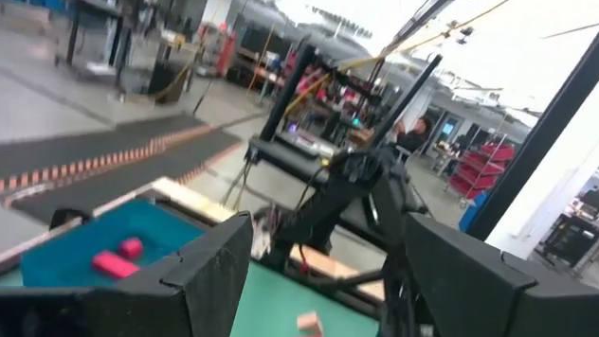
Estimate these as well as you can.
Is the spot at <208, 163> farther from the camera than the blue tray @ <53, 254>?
yes
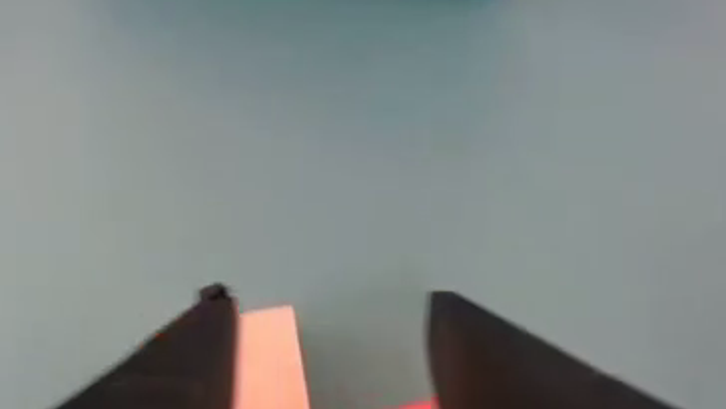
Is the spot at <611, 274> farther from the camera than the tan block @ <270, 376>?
yes
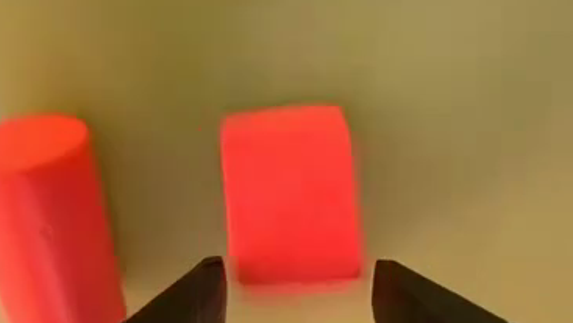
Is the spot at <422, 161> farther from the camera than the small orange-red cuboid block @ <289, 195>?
yes
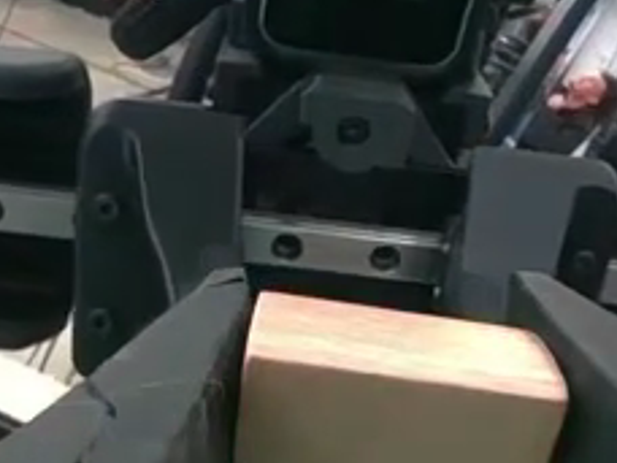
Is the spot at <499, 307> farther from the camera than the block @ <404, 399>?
yes
